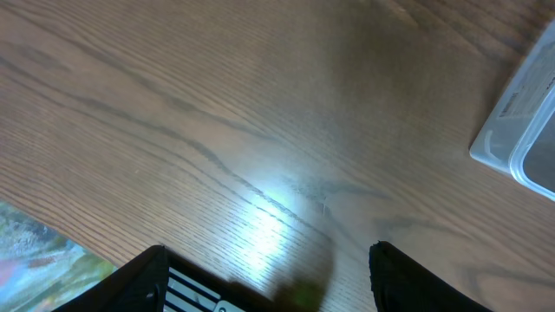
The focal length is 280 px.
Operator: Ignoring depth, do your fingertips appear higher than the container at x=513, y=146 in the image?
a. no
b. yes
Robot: a.
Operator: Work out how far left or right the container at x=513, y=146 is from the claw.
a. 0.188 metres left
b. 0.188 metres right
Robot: b.
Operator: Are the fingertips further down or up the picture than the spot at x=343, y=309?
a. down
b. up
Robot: b.
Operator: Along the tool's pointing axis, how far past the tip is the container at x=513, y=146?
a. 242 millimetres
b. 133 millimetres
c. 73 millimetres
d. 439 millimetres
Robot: b.
